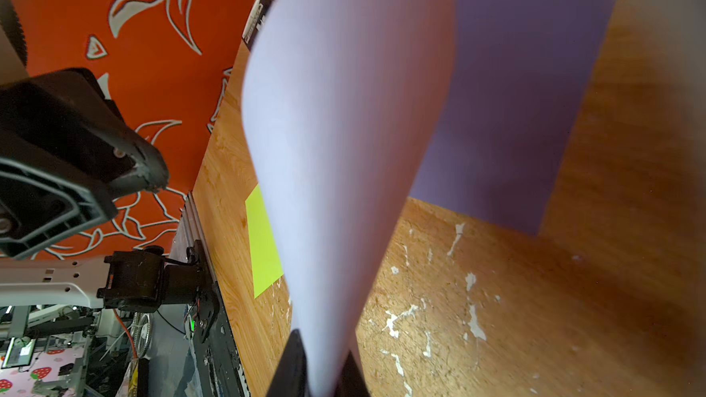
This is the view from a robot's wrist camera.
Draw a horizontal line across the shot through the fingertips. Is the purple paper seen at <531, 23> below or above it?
above

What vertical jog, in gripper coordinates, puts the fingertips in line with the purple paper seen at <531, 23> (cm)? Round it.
10 centimetres up

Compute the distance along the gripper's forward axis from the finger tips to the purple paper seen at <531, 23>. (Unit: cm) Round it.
12 centimetres

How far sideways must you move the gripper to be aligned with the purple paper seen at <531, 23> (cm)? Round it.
13 centimetres right

